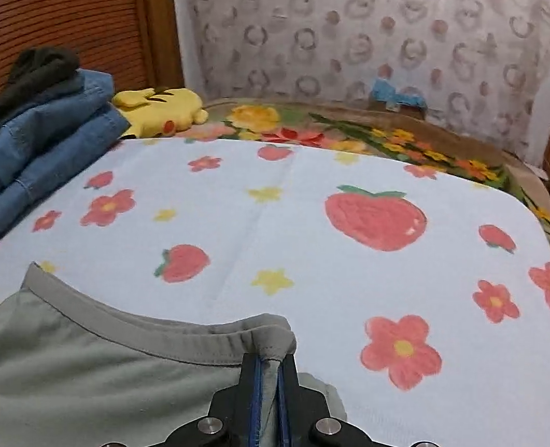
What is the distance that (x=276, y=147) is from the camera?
0.351 m

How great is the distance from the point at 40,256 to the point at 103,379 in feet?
0.544

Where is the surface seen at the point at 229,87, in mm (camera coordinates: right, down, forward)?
(-300, -942, 2100)

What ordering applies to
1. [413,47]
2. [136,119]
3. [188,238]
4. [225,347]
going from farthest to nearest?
[413,47], [136,119], [188,238], [225,347]

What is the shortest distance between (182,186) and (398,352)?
226mm

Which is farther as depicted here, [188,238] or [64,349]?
[188,238]

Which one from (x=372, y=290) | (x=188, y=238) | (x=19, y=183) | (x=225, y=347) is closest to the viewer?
(x=225, y=347)

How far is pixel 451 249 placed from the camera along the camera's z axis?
8.63 inches

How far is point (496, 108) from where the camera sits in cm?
146.1

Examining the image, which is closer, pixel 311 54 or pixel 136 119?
pixel 136 119

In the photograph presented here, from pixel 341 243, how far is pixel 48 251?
23.4cm

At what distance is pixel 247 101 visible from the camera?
4.494ft

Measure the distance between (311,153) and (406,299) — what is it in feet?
0.650

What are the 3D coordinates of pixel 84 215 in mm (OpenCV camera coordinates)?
(-173, -14, 265)

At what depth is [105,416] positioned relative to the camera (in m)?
0.106

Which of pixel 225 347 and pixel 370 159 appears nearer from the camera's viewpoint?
pixel 225 347

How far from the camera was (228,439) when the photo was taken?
0.066m

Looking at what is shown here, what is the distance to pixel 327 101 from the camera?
1.924 m

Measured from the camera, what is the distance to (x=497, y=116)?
4.855ft

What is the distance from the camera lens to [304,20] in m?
1.668

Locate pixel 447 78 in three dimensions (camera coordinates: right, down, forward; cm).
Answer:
(94.9, -86.3, 153.6)

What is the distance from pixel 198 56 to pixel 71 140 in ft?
6.667

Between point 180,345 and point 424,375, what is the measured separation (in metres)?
0.120
